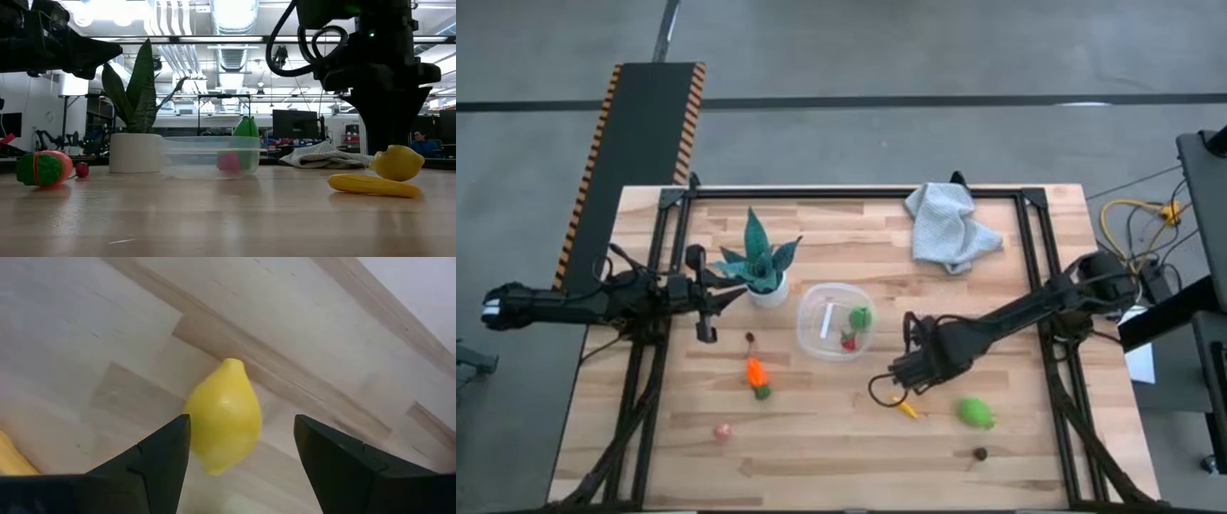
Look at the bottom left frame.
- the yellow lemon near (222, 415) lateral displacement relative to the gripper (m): 0.013 left
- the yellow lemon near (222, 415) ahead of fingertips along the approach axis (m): 0.019
